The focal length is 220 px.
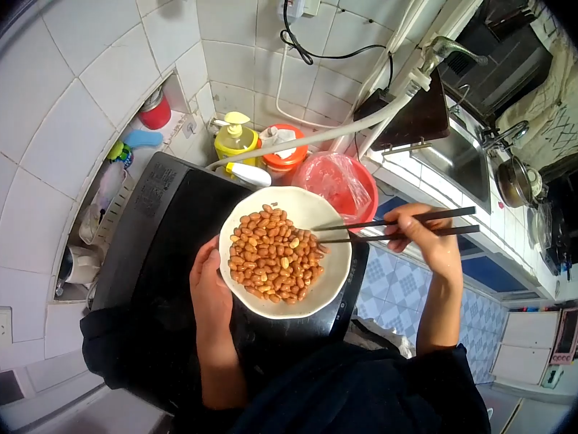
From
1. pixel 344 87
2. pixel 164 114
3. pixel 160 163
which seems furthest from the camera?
pixel 164 114

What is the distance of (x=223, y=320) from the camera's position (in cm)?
27.5

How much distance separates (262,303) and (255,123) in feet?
1.899

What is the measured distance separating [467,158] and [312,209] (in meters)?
0.984

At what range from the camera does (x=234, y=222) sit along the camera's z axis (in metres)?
0.321

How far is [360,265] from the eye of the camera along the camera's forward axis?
0.439 meters

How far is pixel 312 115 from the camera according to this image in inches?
22.22

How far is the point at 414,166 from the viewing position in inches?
25.22

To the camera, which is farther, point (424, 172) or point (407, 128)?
point (424, 172)

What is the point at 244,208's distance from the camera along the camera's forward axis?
0.329 m

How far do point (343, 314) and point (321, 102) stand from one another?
0.500 meters

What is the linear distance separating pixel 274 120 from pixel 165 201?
42.1cm

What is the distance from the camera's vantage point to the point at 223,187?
0.728m

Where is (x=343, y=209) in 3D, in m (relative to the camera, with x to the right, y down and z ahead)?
(0.171, -0.022, 0.682)

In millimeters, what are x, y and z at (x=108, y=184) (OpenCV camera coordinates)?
(-412, -78, 382)

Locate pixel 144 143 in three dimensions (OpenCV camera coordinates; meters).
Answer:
(-0.388, -0.203, 0.487)

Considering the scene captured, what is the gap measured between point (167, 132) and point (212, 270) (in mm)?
453

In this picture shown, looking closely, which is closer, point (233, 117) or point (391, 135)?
point (233, 117)

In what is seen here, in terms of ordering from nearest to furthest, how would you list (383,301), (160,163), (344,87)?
1. (160,163)
2. (344,87)
3. (383,301)

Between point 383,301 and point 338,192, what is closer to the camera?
point 338,192

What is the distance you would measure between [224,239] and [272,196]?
0.098 metres

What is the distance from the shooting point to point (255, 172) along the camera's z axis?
458mm

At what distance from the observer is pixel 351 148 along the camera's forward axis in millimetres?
613
